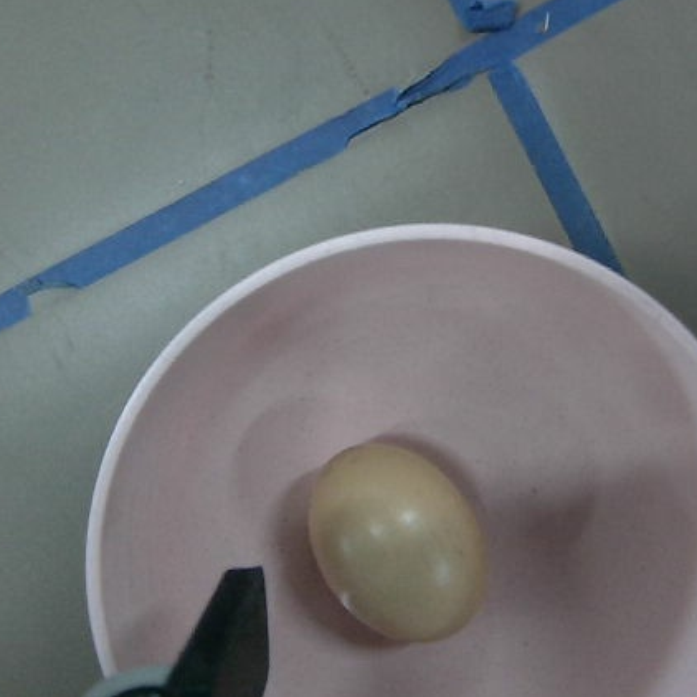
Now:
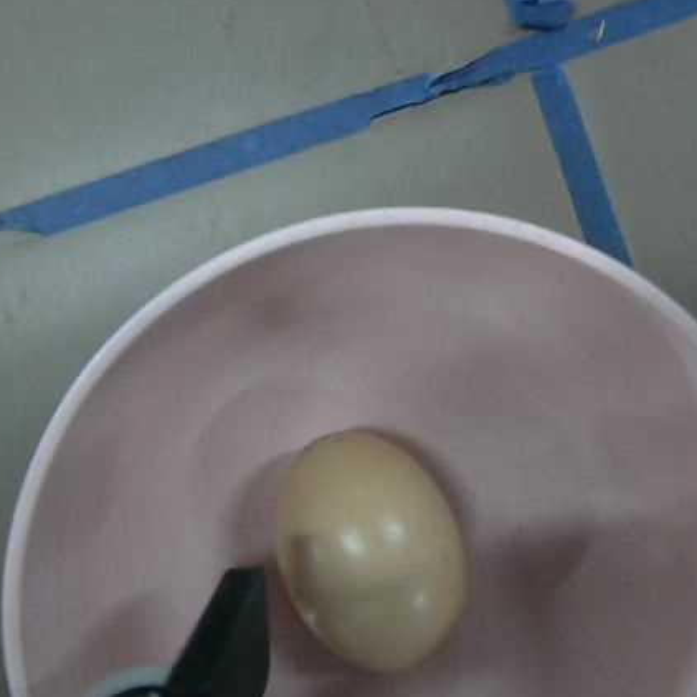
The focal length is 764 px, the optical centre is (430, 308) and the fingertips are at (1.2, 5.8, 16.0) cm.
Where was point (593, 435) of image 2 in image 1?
[586, 399]
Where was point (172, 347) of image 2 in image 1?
[197, 376]
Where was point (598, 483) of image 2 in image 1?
[596, 439]
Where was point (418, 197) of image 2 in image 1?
[400, 205]
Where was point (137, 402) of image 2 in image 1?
[176, 426]
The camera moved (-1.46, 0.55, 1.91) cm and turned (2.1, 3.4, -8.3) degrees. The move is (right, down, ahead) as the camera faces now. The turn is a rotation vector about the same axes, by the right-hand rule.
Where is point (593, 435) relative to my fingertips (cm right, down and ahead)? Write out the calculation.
Same point in image 1: (586, 399)
Lens distortion: small
With the camera's turn undone = (586, 399) rotated by (-2.1, -3.4, 8.3) degrees = (524, 445)
Shift in x = 524 - 593 = -69 px
Pixels from centre = 524 - 430 = 94 px
Depth = (focal length * move right - pixels from centre * move ahead) / shift = (764 * (-1.46) - 94 * 1.91) / (-69) = (-1115.44 - 179.54) / (-69) = -1294.98 / (-69) = 18.8 cm
Right of the camera = (x - centre x) * depth / focal length = (593 - 430) * 18.8 / 764 = 4.0 cm
Down from the camera = (y - centre y) * depth / focal length = (435 - 308) * 18.8 / 764 = 3.1 cm
From the fingertips = (right, down, depth) - fingertips = (4.0, 3.1, 18.8) - (1.2, 5.8, 16.0) = (2.8, -2.7, 2.8) cm
Would the fingertips close on that exact spot? no
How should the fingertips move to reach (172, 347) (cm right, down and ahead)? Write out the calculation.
Same point in image 1: (197, 376)
Lens distortion: small
With the camera's turn undone = (197, 376) rotated by (-2.1, -3.4, 8.3) degrees = (136, 367)
Shift in x = 136 - 172 = -36 px
Pixels from centre = 136 - 430 = -294 px
Depth = (focal length * move right - pixels from centre * move ahead) / shift = (764 * (-1.46) - (-294) * 1.91) / (-36) = (-1115.44 - (-561.54)) / (-36) = -553.9 / (-36) = 15.4 cm
Right of the camera = (x - centre x) * depth / focal length = (172 - 430) * 15.4 / 764 = -5.2 cm
Down from the camera = (y - centre y) * depth / focal length = (347 - 308) * 15.4 / 764 = 0.8 cm
From the fingertips = (right, down, depth) - fingertips = (-5.2, 0.8, 15.4) - (1.2, 5.8, 16.0) = (-6.4, -5.0, -0.6) cm
Would the fingertips close on that exact spot? no
